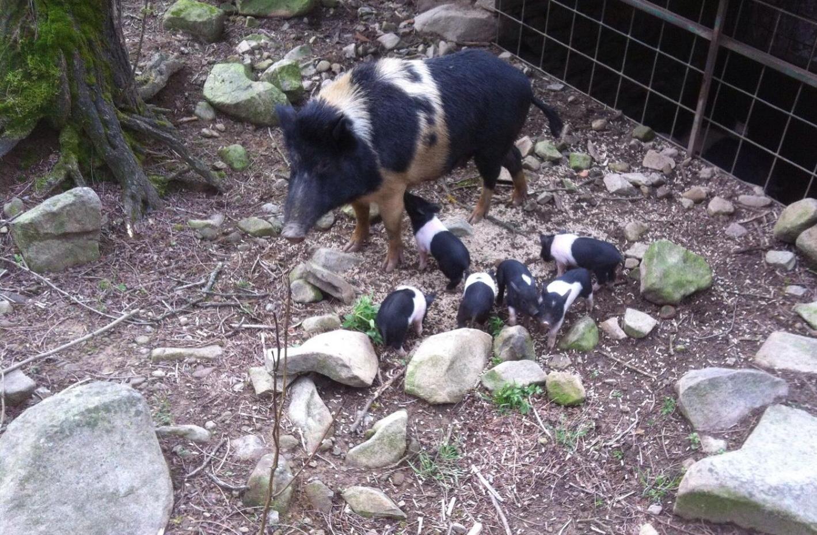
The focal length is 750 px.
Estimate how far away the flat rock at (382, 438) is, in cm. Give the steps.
Endpoints: (405, 410), (351, 466)
Physical span ≈ 36.7 cm
Span in the image = √((405 − 351)² + (466 − 410)²) = 78 px
Depth = focal length × physical span / span in the image = 750 × 36.7 / 78 = 352.9 cm
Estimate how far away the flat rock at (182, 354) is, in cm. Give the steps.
Endpoints: (150, 354), (222, 352)
Physical span ≈ 37.9 cm
Span in the image = √((222 − 150)² + (354 − 352)²) = 72 px
Depth = focal length × physical span / span in the image = 750 × 37.9 / 72 = 394.8 cm
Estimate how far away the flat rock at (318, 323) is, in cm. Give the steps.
Endpoints: (301, 328), (340, 319)
Physical span ≈ 22.4 cm
Span in the image = √((340 − 301)² + (328 − 319)²) = 40 px
Depth = focal length × physical span / span in the image = 750 × 22.4 / 40 = 420.0 cm
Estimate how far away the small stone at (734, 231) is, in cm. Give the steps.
Endpoints: (724, 231), (747, 231)
Physical span ≈ 16.1 cm
Span in the image = 747 − 724 = 23 px
Depth = focal length × physical span / span in the image = 750 × 16.1 / 23 = 525.0 cm
